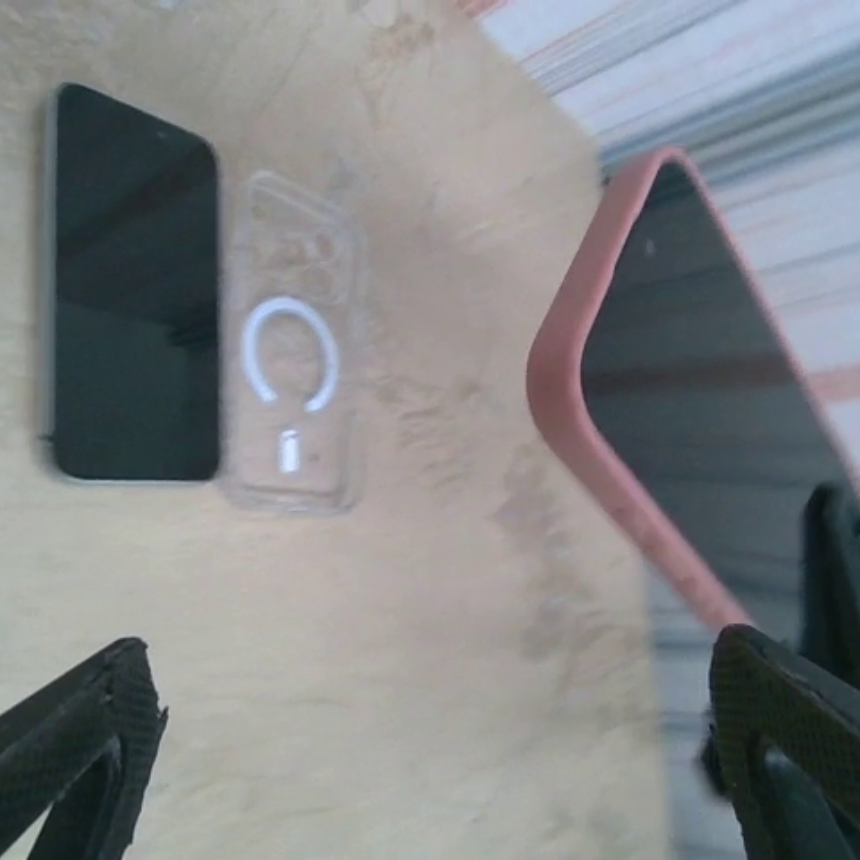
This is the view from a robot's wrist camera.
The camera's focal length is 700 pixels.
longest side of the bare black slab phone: 14.8 cm
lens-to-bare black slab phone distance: 26.2 cm
